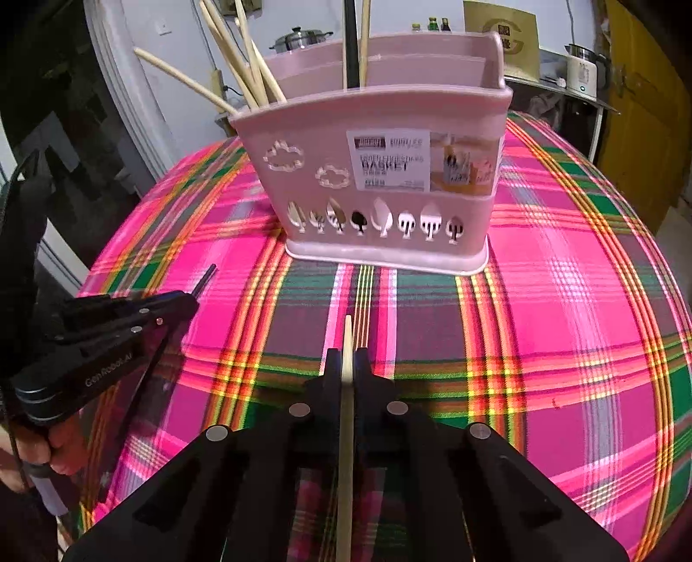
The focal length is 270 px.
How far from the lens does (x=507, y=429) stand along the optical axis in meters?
0.095

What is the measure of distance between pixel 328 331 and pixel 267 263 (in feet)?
0.263

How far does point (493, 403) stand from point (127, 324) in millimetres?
196

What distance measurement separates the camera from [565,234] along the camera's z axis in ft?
0.503

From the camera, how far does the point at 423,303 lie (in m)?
0.148

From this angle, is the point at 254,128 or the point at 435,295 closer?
the point at 254,128

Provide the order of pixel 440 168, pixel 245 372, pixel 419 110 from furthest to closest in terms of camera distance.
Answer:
pixel 245 372 → pixel 440 168 → pixel 419 110

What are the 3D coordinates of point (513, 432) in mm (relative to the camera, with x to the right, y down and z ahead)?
(80, 67, 94)

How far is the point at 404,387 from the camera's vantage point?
12.1 cm

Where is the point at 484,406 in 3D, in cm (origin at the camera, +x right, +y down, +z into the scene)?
(6.7, 5.5, 10.5)

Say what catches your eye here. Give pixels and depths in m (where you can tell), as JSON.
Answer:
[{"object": "pink utensil basket", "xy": [381, 173], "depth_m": 0.122}, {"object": "pale wooden chopstick", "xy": [347, 342], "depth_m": 0.133}, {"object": "dark stick", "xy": [351, 43]}]

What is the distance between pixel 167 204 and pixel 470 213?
416 mm

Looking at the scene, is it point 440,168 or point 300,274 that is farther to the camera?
point 300,274

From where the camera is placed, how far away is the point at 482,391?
110 millimetres

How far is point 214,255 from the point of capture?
217mm

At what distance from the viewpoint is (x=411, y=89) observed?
81mm

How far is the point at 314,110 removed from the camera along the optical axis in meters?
0.100

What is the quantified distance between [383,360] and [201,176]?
0.414 metres
